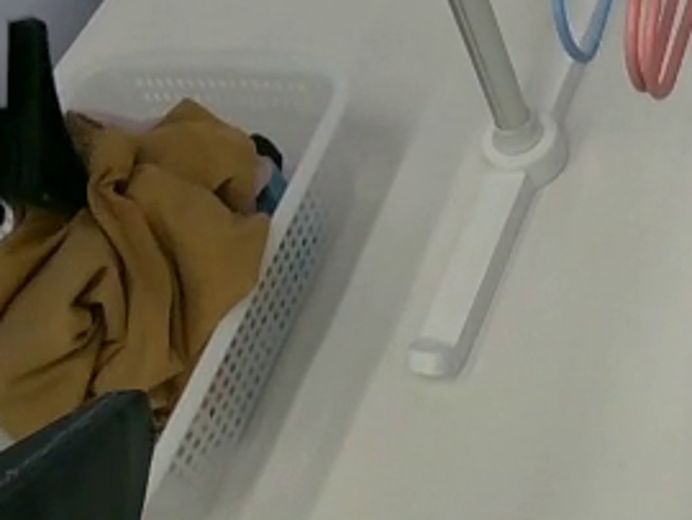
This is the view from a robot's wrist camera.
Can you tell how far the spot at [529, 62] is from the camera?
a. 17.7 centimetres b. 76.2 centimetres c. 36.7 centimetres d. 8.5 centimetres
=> b.
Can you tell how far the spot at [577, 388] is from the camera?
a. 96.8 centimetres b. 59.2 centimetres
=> b.
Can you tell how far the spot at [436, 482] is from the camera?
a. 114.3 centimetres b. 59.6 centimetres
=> b.
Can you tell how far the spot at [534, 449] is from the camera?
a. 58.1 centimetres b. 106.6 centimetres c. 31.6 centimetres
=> a.
